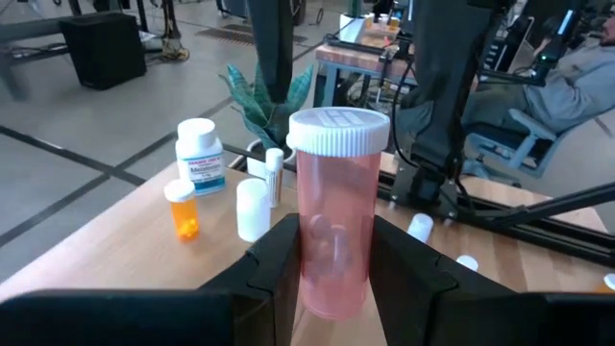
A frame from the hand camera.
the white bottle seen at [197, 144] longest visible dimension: 8.9 centimeters
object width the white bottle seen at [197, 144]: 5.0 centimeters
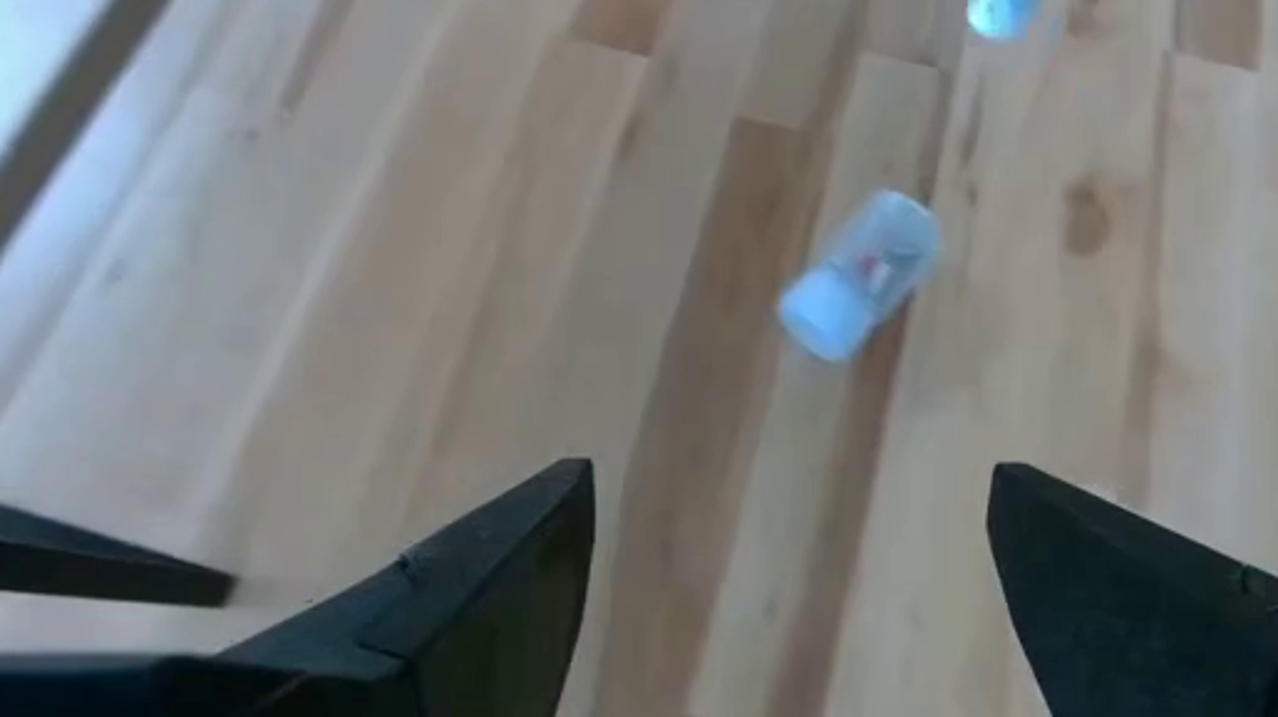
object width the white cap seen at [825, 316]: 3.2 centimeters
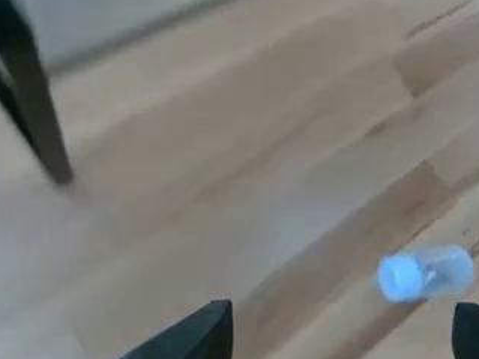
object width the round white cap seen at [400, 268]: 3.2 centimeters
